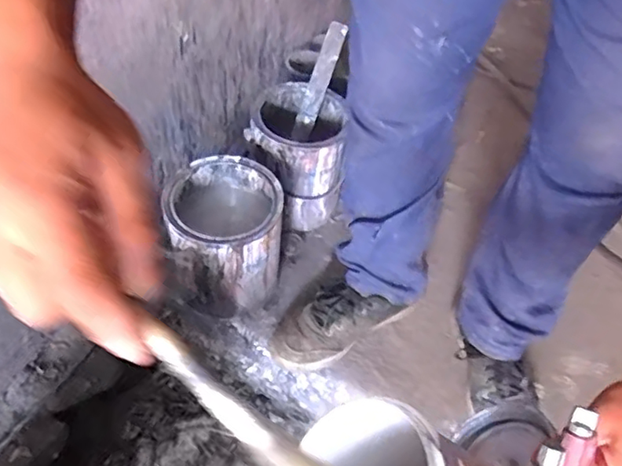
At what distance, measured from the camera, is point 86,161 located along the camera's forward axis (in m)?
0.230

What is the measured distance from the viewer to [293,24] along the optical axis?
3.998 ft

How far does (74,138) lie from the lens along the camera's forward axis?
0.229 m

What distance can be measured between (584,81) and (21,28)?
50.7 cm

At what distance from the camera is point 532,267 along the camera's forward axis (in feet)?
2.432

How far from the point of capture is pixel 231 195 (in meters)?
0.917

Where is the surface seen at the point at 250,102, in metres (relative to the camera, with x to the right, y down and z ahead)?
(-0.124, -0.265, 1.165)

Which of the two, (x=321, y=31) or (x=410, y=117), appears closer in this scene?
(x=410, y=117)

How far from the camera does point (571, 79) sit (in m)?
0.572

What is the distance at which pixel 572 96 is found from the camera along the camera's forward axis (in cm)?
57.6

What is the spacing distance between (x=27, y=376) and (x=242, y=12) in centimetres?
67.2

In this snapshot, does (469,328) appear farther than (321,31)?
No

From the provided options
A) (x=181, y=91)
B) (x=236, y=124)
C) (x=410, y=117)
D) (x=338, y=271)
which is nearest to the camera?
(x=410, y=117)

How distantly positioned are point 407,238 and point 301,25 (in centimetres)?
67.5

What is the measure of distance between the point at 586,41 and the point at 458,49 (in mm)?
117

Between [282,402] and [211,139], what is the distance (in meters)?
0.493

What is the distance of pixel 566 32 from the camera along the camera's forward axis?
0.562 m

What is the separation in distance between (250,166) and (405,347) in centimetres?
37.9

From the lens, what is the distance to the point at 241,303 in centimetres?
88.3

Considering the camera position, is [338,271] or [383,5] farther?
[338,271]

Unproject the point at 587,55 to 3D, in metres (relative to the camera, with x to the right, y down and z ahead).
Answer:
(0.263, -0.170, 0.552)

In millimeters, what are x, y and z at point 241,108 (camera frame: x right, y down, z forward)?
(-139, -249, 1149)

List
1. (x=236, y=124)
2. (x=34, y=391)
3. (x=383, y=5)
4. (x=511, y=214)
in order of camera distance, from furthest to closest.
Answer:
(x=236, y=124), (x=34, y=391), (x=511, y=214), (x=383, y=5)
